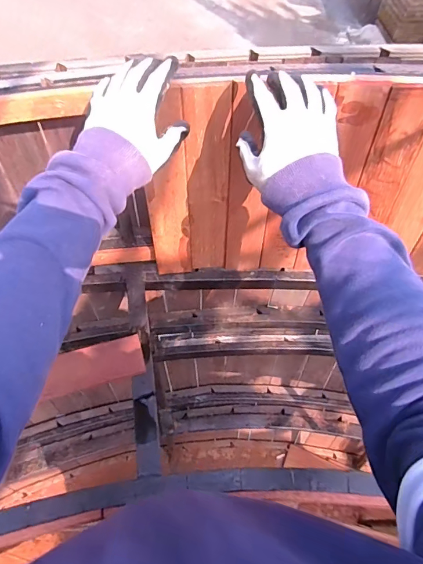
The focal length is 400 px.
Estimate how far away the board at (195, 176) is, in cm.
61.5
